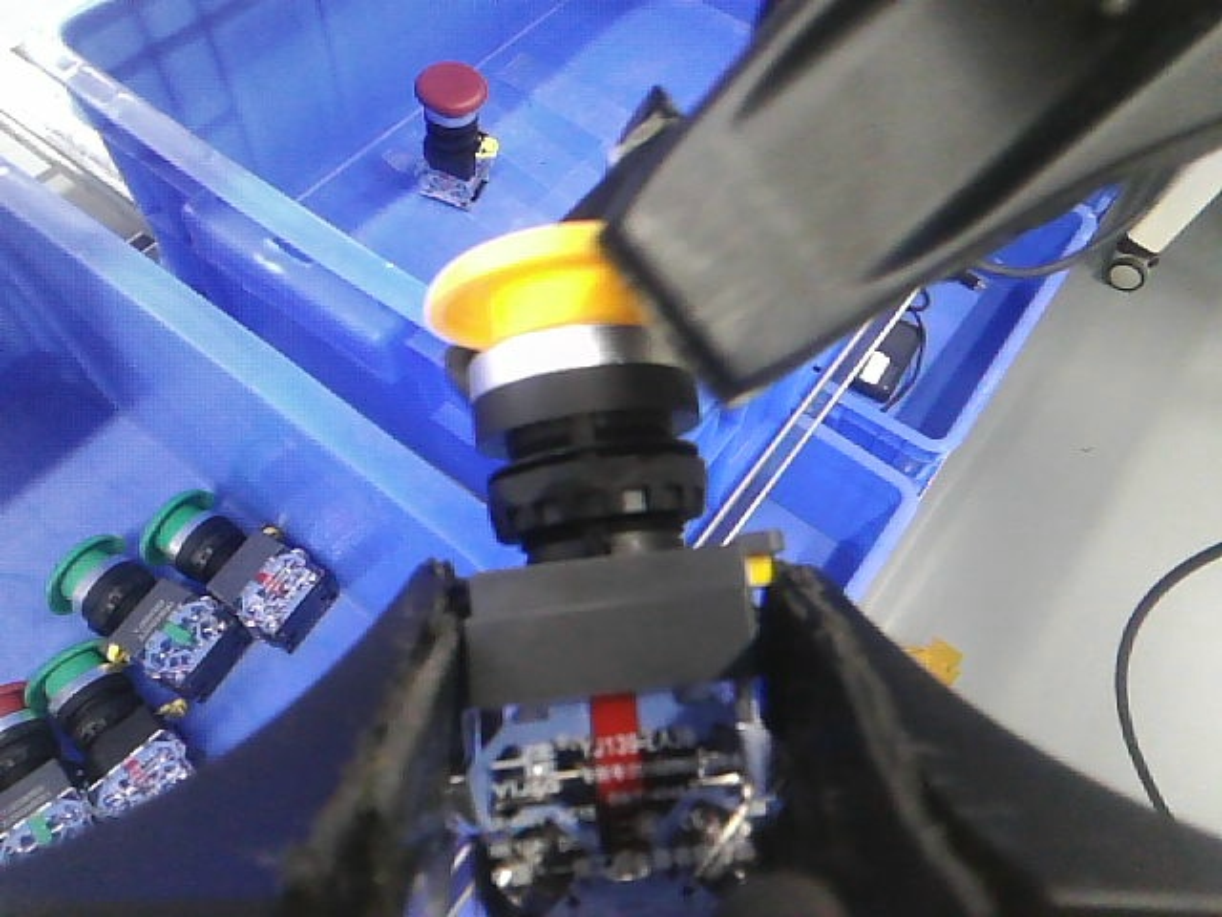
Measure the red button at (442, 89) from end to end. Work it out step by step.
Real size ~ 4.1 cm
Edges: (415, 89), (487, 89)
Size in pixels = 487 - 415 = 72 px
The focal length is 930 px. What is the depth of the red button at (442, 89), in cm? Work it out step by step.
Depth = focal length * real size / size in pixels = 930 * 4.1 / 72 = 53.0 cm
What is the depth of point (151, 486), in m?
0.447
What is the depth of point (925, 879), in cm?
7.3
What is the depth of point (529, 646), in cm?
10.6
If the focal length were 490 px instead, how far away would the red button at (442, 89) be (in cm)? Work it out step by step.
Depth = focal length * real size / size in pixels = 490 * 4.1 / 72 = 27.9 cm
